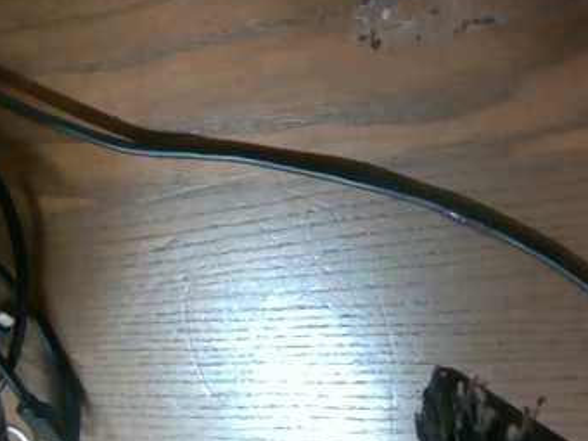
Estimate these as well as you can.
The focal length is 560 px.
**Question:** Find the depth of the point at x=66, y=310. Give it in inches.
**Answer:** The depth is 8.6 inches.

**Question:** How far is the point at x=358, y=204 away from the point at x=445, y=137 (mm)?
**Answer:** 33 millimetres

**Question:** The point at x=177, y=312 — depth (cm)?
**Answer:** It's roughly 21.0 centimetres from the lens.

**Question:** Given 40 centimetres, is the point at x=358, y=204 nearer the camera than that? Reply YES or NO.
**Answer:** YES

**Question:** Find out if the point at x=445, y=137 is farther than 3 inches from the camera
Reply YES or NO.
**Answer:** YES

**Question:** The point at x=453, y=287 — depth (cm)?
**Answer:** It's 19.2 centimetres away.

